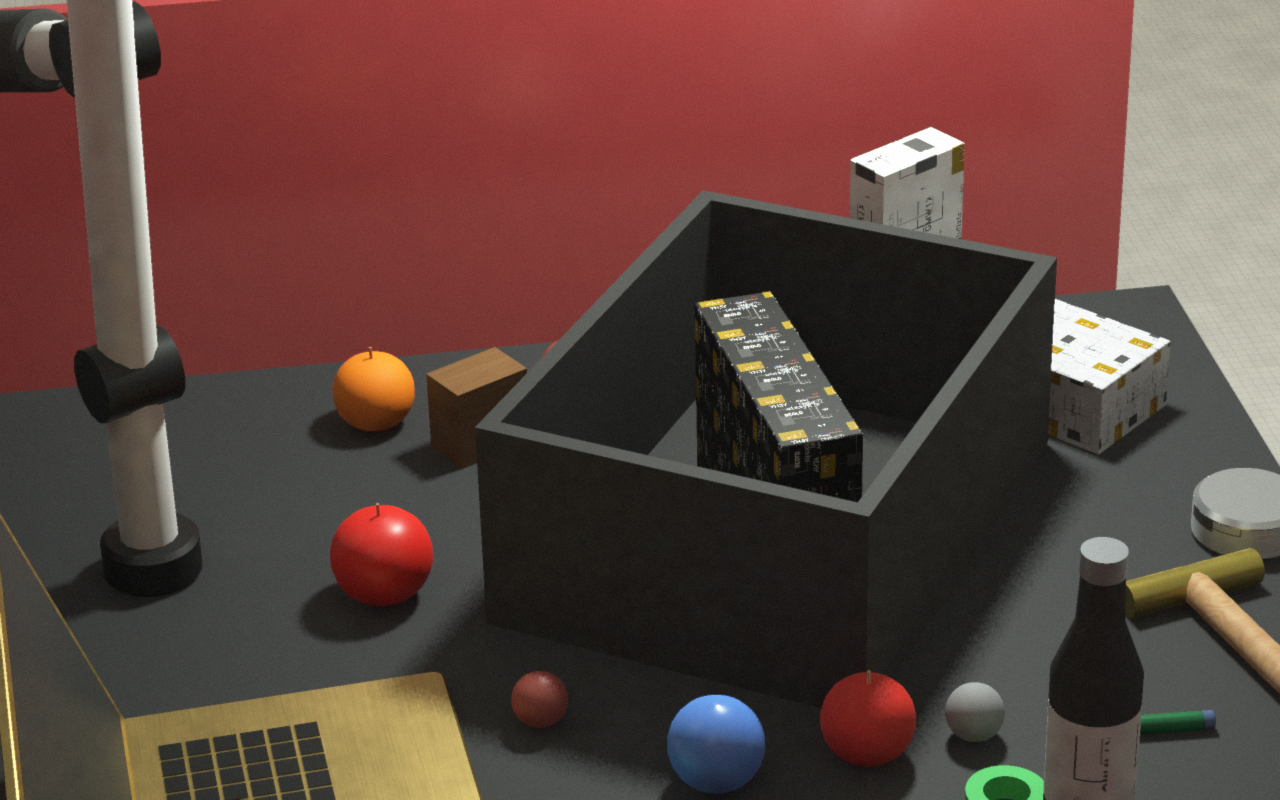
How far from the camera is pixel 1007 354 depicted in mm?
2370

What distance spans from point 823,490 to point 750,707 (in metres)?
0.164

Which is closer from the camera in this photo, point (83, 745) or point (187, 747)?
point (83, 745)

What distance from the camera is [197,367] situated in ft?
9.397

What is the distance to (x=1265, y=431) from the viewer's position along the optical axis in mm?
3698

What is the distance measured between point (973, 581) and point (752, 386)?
0.757 feet

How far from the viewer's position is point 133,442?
2.317 meters

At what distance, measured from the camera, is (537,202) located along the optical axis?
2830mm

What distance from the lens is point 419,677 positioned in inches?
88.83

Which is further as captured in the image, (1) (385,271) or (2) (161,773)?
(1) (385,271)

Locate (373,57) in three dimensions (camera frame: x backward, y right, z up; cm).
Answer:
(-273.5, -23.1, 29.7)

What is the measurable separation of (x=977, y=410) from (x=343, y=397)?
1.750 ft

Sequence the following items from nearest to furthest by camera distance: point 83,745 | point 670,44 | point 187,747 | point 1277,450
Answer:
point 83,745, point 187,747, point 670,44, point 1277,450

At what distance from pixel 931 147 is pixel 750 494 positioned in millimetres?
519

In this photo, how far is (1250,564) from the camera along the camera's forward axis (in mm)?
2337

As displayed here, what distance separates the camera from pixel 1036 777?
6.986 feet

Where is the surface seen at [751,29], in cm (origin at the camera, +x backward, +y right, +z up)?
(-277.5, 9.8, 32.6)
